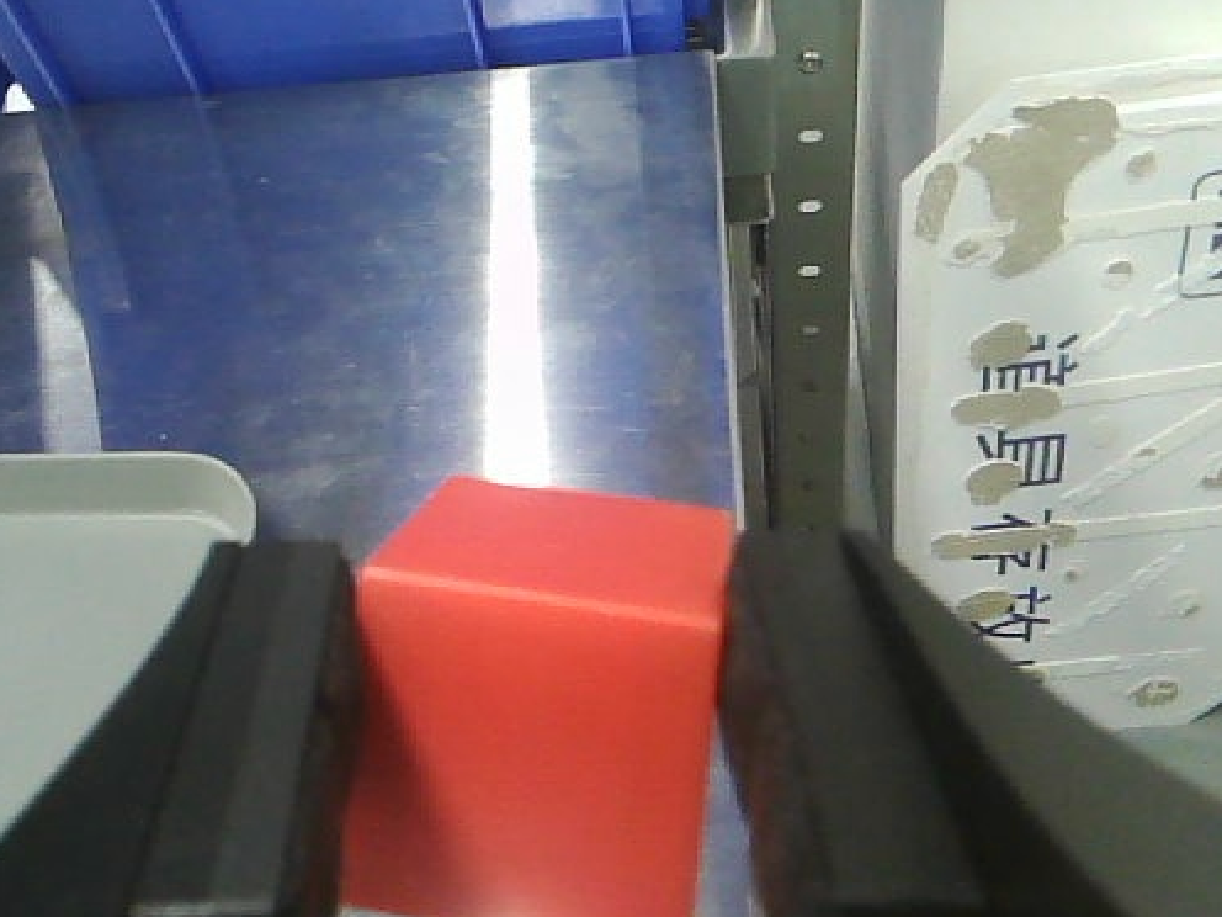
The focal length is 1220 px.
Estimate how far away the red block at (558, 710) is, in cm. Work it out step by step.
Actual span ≈ 3.0 cm
Endpoints: (367, 691), (710, 726)
Span in the image = √((710 − 367)² + (726 − 691)²) = 345 px
Distance from the camera = focal length × actual span ÷ span in the image = 1220 × 3.0 ÷ 345 = 10.6 cm
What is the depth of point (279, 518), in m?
0.348
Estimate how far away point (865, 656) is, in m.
0.095
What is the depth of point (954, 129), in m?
0.740
